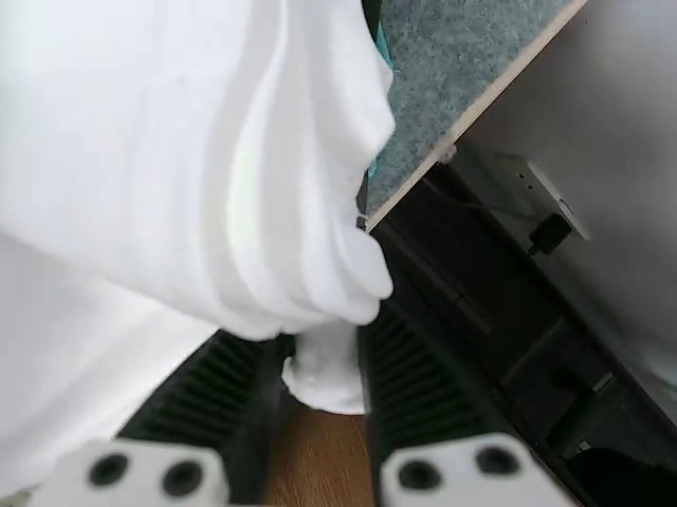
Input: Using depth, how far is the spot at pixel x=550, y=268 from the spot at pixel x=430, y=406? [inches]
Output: About 38.5 inches apart.
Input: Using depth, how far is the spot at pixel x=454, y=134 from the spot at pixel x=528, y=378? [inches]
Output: About 41.2 inches apart.
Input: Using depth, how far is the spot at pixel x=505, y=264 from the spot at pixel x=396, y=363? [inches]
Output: About 39.3 inches apart.
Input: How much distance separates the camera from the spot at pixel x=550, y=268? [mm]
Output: 971 millimetres from the camera.
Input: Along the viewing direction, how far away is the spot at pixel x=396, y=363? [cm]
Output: 10.0 centimetres from the camera.
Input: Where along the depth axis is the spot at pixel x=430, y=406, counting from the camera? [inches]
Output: About 3.5 inches from the camera.
